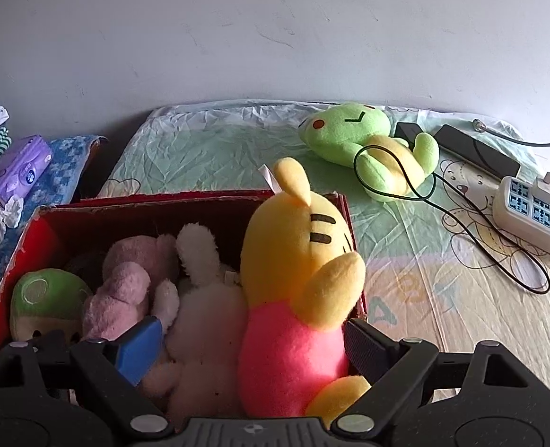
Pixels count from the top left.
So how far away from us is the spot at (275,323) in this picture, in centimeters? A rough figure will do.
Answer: about 19 cm
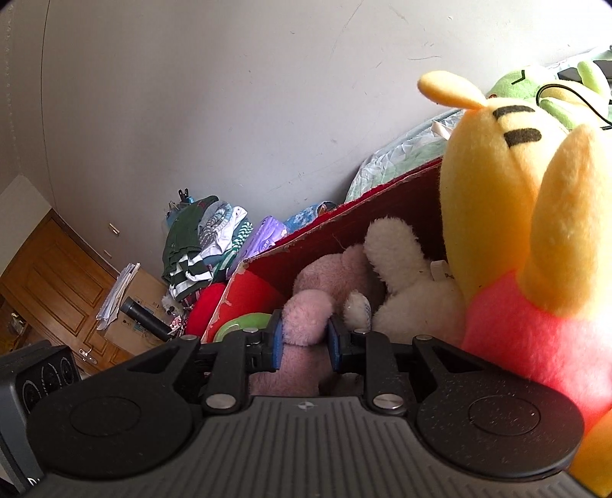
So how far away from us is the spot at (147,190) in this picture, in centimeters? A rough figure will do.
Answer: about 101 cm
